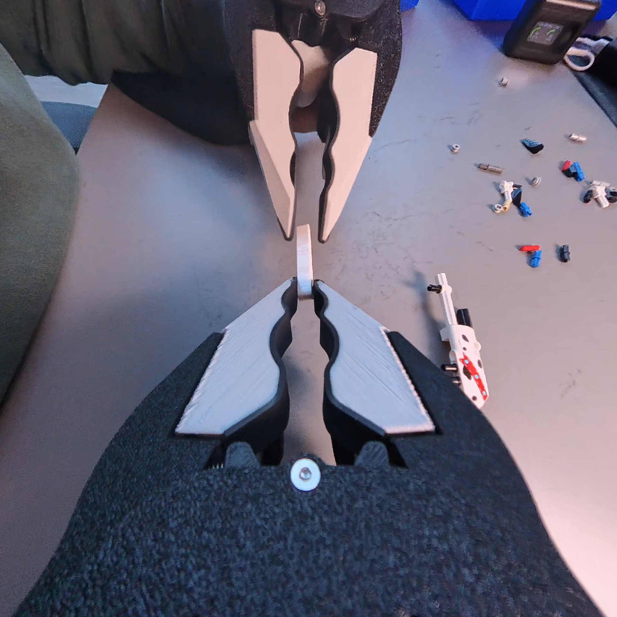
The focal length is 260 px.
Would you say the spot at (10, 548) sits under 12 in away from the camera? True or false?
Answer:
true
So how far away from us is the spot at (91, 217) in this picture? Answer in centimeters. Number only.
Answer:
20.5
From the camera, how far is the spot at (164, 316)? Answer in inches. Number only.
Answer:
7.0
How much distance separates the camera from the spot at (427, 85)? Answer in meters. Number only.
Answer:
0.316
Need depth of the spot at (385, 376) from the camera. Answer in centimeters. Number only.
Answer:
7.8
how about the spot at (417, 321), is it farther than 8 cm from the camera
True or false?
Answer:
true
